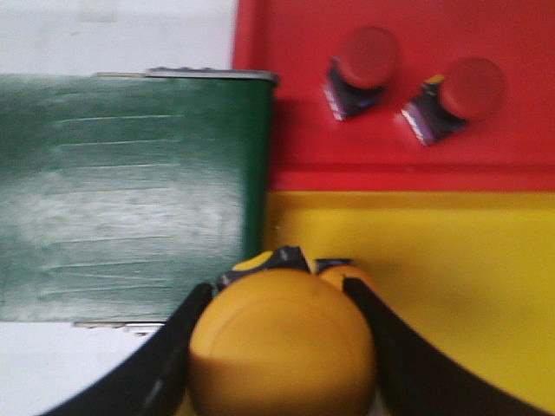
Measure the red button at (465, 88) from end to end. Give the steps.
Real span ≈ 3.7 cm
Edge pixels: (440, 88), (505, 88)
Span in pixels = 505 - 440 = 65 px
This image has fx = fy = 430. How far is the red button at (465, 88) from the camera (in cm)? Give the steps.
Depth = focal length × real span / span in pixels = 430 × 3.7 / 65 = 24.5 cm
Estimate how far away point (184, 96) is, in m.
0.263
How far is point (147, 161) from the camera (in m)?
0.261
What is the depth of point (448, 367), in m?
0.072
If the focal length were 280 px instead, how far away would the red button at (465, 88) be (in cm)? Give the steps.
Depth = focal length × real span / span in pixels = 280 × 3.7 / 65 = 15.9 cm
